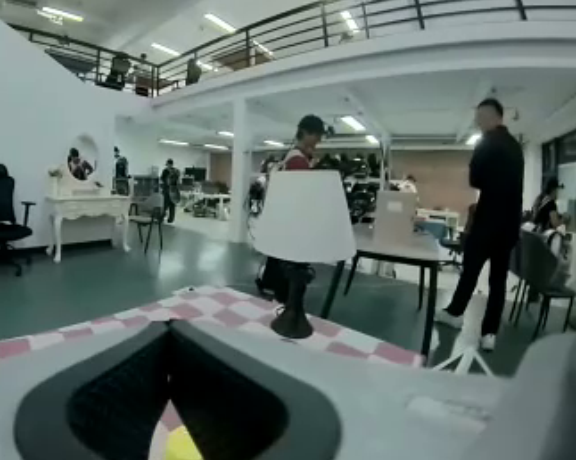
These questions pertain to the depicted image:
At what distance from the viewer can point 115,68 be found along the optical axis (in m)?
4.013

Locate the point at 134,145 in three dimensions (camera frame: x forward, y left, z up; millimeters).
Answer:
(5202, 3352, 1919)

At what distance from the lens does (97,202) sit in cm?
259.8

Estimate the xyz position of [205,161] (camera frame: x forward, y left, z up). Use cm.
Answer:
(712.5, 218.1, 190.3)

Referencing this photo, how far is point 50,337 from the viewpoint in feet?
1.271

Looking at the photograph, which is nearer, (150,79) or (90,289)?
(90,289)

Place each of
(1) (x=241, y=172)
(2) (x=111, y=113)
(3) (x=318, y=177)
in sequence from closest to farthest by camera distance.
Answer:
1. (3) (x=318, y=177)
2. (2) (x=111, y=113)
3. (1) (x=241, y=172)

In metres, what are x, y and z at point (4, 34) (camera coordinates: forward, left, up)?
(1.309, 2.820, 2.136)

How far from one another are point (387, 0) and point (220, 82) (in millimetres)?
2741

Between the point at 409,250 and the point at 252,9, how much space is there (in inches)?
262.55

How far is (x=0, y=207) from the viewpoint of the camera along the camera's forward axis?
1.695m

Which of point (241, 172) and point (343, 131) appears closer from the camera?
point (241, 172)

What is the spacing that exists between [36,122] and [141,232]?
2.288 meters

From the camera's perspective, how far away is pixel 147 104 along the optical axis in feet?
15.599

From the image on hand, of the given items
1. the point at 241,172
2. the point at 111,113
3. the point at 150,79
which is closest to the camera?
the point at 111,113

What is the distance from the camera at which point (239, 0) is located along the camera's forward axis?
5.021m

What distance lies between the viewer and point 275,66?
3519mm

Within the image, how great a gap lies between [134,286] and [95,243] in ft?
5.114

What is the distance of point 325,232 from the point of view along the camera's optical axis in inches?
21.50

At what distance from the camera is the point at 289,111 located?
4825mm

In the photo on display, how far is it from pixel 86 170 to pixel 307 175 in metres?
3.346

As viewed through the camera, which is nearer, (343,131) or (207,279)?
(207,279)

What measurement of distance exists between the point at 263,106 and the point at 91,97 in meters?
2.817
